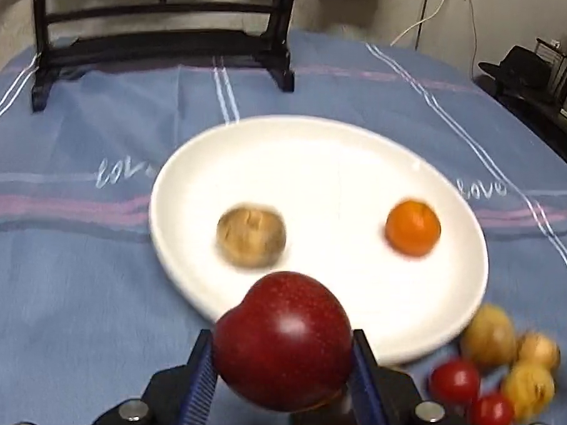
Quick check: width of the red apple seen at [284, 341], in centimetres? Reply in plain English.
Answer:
About 4.0 centimeters.
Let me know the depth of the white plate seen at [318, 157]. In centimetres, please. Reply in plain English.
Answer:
Estimated at 35.8 centimeters.
